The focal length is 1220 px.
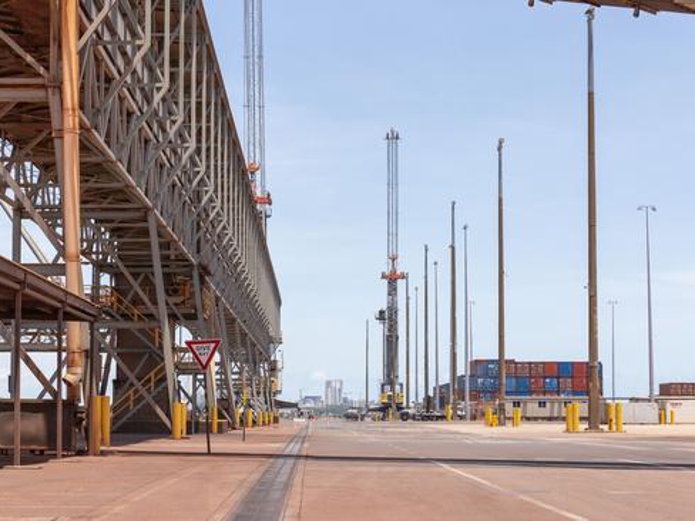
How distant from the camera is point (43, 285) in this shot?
21544mm

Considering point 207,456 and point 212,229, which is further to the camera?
point 212,229

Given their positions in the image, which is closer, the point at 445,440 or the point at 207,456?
the point at 207,456

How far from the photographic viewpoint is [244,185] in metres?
68.2

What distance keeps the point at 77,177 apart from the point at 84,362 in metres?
4.62

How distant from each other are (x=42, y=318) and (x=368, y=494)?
44.7 ft

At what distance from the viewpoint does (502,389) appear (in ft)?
229

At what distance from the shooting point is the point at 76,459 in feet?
83.9

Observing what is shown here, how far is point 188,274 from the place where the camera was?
46832 mm

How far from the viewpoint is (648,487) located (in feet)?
61.3

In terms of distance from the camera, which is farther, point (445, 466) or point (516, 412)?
point (516, 412)

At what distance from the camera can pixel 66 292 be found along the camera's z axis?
914 inches

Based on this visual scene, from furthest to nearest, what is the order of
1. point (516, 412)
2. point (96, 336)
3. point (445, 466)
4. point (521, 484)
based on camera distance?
point (516, 412), point (96, 336), point (445, 466), point (521, 484)

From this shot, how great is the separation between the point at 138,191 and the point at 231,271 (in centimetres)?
2842

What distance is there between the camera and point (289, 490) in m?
17.6

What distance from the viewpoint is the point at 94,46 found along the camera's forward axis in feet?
93.5

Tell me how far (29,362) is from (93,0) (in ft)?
35.2

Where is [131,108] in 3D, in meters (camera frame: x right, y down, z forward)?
(-5.80, -4.07, 32.71)

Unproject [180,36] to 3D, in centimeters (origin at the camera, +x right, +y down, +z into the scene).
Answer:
(-525, -704, 3822)

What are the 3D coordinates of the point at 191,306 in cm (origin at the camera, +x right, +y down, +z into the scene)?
(-628, 186, 4905)

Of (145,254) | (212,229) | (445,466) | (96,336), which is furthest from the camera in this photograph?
(212,229)

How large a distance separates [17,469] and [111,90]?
11242 mm

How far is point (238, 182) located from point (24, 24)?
3552cm
